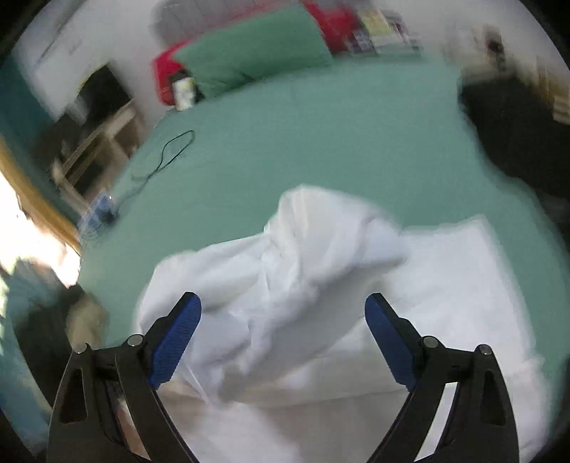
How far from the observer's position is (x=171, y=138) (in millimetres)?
728

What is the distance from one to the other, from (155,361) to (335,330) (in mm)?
164

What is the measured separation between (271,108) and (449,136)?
454 millimetres

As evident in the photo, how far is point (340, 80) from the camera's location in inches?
21.20

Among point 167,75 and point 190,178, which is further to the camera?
point 167,75

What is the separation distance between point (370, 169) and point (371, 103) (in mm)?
240

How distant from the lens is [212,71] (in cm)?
75.3

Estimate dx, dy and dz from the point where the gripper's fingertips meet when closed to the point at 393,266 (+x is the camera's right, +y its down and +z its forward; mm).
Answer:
(105, -7, 68)

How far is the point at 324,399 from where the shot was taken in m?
0.160

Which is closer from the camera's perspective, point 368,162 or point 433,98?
point 368,162

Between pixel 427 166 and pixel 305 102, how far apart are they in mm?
376

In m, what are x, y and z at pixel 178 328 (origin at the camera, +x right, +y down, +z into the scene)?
(-0.048, 0.042, 0.086)

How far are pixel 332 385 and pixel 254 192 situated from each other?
0.297m

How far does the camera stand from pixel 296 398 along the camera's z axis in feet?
0.544

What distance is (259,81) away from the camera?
0.783 metres

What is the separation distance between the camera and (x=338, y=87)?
1.661 feet

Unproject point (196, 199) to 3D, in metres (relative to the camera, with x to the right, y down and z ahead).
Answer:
(-0.172, -0.073, 0.406)

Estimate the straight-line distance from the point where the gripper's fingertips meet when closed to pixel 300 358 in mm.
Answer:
98

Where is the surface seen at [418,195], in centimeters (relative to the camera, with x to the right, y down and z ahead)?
(17.7, -5.4, 25.0)

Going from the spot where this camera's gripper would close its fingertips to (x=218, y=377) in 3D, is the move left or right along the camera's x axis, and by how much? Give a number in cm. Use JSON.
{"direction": "left", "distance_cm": 6.9}

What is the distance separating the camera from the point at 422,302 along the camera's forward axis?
0.171 metres

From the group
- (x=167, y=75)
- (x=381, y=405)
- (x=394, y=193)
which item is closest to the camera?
(x=381, y=405)

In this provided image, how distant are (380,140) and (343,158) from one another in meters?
0.082

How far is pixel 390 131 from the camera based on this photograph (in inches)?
13.19

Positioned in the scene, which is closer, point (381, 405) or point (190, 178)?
point (381, 405)

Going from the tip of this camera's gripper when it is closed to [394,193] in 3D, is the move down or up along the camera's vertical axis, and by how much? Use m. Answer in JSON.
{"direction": "up", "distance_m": 0.094}

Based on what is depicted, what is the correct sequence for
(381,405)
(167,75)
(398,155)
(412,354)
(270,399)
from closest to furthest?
(412,354) < (381,405) < (270,399) < (398,155) < (167,75)
